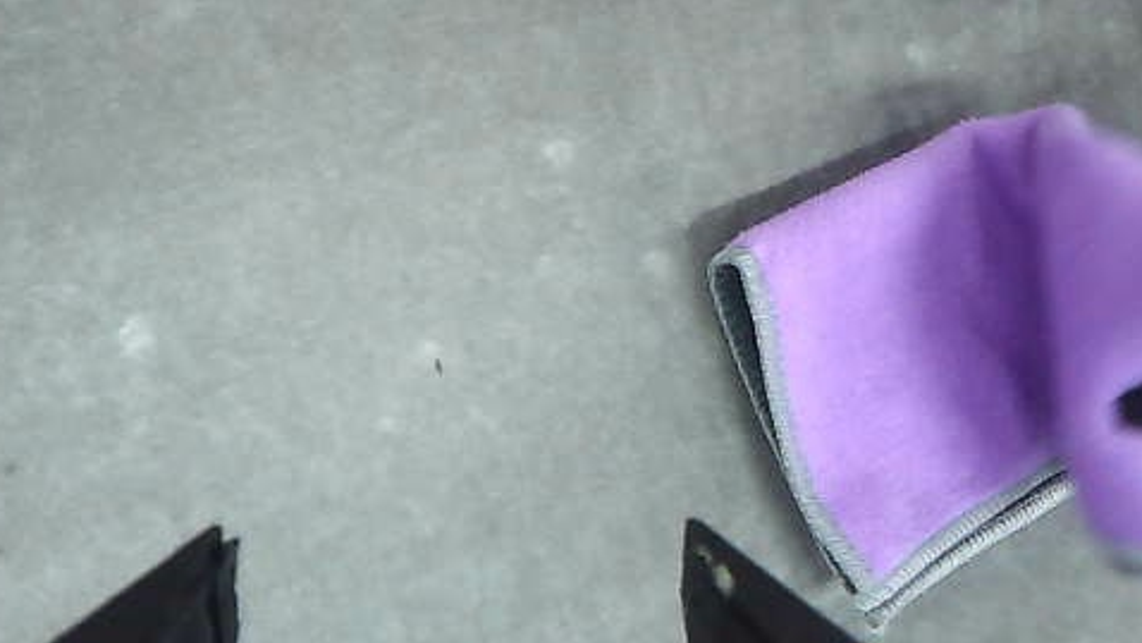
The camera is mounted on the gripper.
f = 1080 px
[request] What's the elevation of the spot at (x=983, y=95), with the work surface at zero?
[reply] ~0.000m
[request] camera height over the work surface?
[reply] ~0.291m
